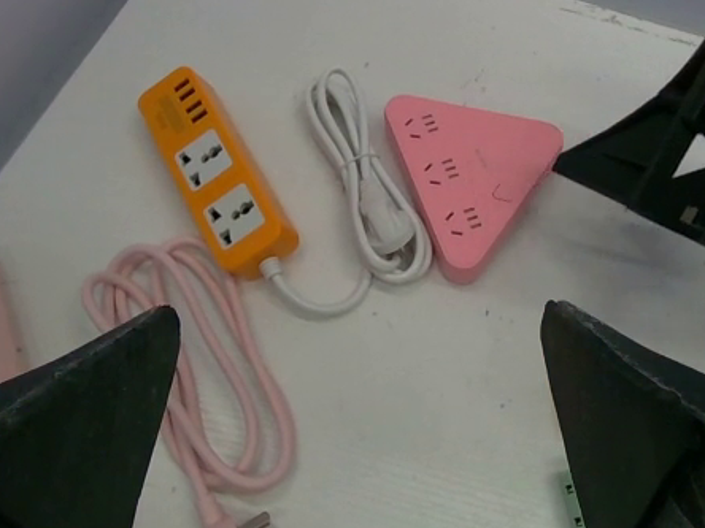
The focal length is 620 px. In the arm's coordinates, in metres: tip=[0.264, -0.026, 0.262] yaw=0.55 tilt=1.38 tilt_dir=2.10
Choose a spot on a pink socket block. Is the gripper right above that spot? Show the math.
Pink socket block: at (475, 162)
Where the gripper would land: (329, 472)
Error right in the image: about 0.092 m
Error up in the image: about 0.202 m
Image right, in the arm's axes = (cos(yaw), sin(yaw)) = (cos(0.55), sin(0.55)) = (0.853, 0.523)
Image up, in the arm's axes = (-sin(yaw), cos(yaw)) = (-0.523, 0.853)
Move = error right * image right + error up * image up = 0.092 * (0.853, 0.523) + 0.202 * (-0.523, 0.853) = (-0.027, 0.220) m
Goal = tip + move = (0.264, -0.026) + (-0.027, 0.220) = (0.237, 0.194) m
Length of the move = sqrt((-0.027)^2 + 0.220^2) = 0.222 m
Lined up (within 0.02 m)? 0.222 >= 0.02, so no
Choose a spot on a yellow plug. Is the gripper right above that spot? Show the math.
Yellow plug: at (238, 216)
Where the gripper would land: (329, 472)
Error right in the image: about -0.067 m
Error up in the image: about 0.148 m
Image right, in the arm's axes = (cos(yaw), sin(yaw)) = (cos(0.55), sin(0.55)) = (0.853, 0.523)
Image up, in the arm's axes = (-sin(yaw), cos(yaw)) = (-0.523, 0.853)
Move = error right * image right + error up * image up = -0.067 * (0.853, 0.523) + 0.148 * (-0.523, 0.853) = (-0.135, 0.091) m
Goal = tip + move = (0.264, -0.026) + (-0.135, 0.091) = (0.129, 0.065) m
Length of the move = sqrt((-0.135)^2 + 0.091^2) = 0.163 m
Lined up (within 0.02 m)? 0.163 >= 0.02, so no
